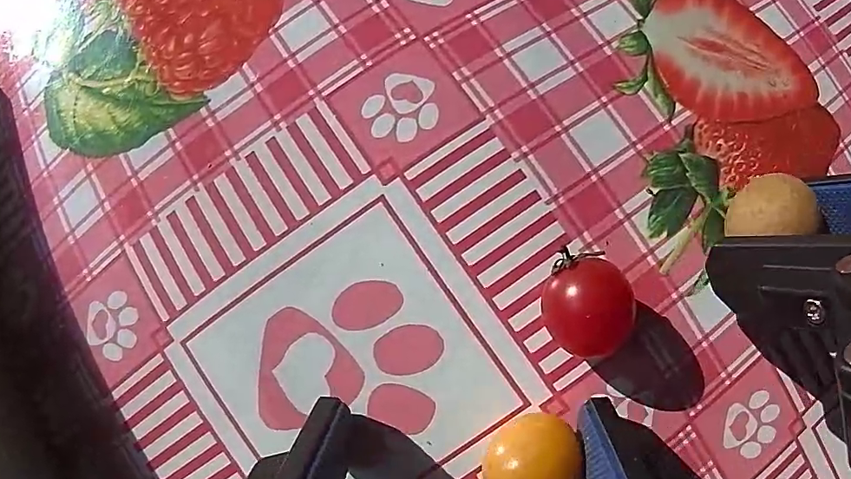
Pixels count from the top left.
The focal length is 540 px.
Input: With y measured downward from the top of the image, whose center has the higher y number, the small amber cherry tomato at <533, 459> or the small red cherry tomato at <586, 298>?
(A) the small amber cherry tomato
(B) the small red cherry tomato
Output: A
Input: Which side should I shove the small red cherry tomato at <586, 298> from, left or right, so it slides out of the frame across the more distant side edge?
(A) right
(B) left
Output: A
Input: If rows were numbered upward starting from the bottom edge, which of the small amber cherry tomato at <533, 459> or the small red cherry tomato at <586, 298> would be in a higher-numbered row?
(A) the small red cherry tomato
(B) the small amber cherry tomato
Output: A
